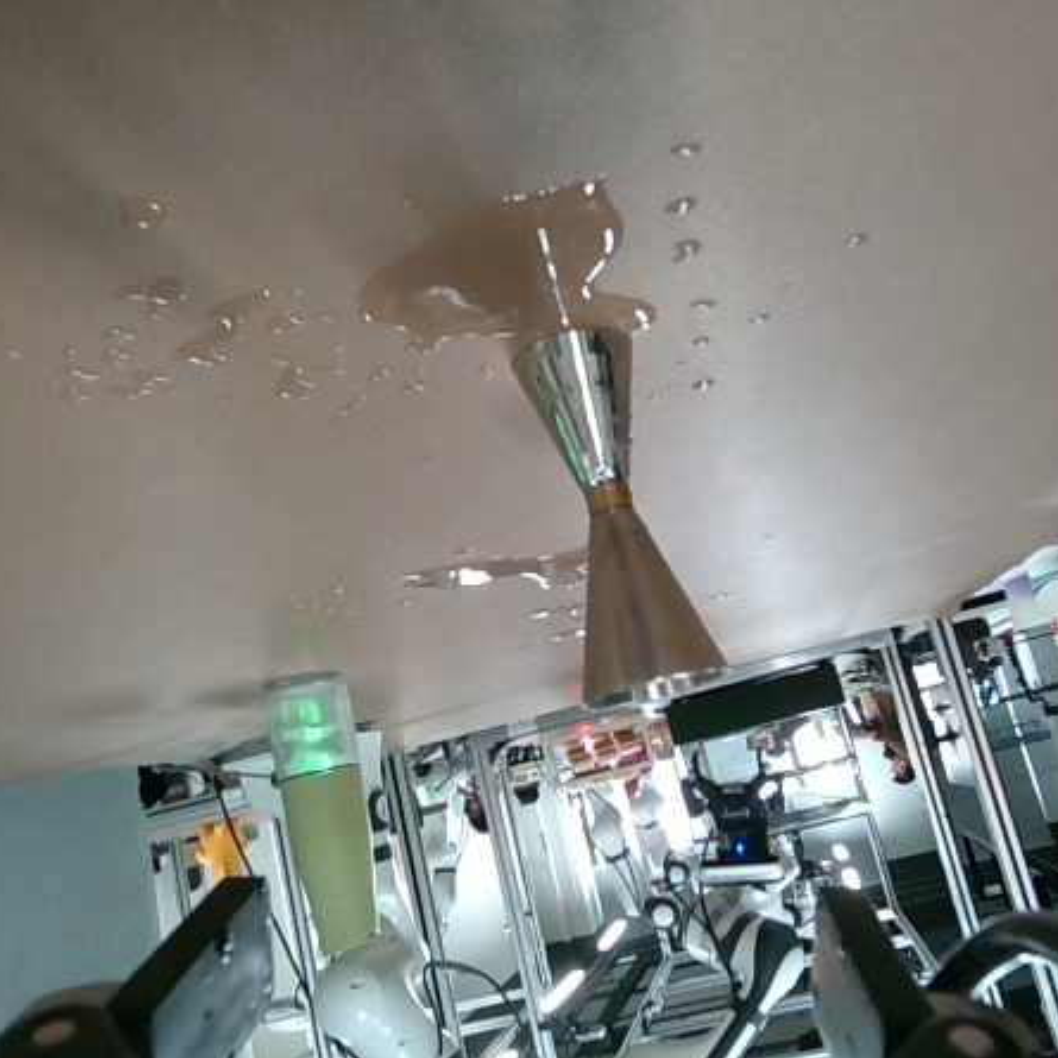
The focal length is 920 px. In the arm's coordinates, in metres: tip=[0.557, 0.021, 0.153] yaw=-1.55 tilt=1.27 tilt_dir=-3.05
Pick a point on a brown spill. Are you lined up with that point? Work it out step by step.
Brown spill: at (512, 272)
Going straight down, the gripper lands at: (366, 164)
Offset right in the picture ≈ 0.027 m
Offset up in the picture ≈ -0.057 m
Picture right, in the arm's axes = (cos(yaw), sin(yaw)) = (cos(-1.55), sin(-1.55)) = (0.021, -1.000)
Picture up, in the arm's axes = (-sin(yaw), cos(yaw)) = (1.000, 0.021)
Move = offset right · picture right + offset up · picture up = 0.027 · (0.021, -1.000) + (-0.057) · (1.000, 0.021) = (-0.056, -0.028) m
Goal = tip + move = (0.557, 0.021) + (-0.056, -0.028) = (0.501, -0.007) m
Length of the move = √((-0.056)² + (-0.028)²) = 0.063 m
Lined up (within 0.02 m)? 0.063 ≥ 0.02, so no
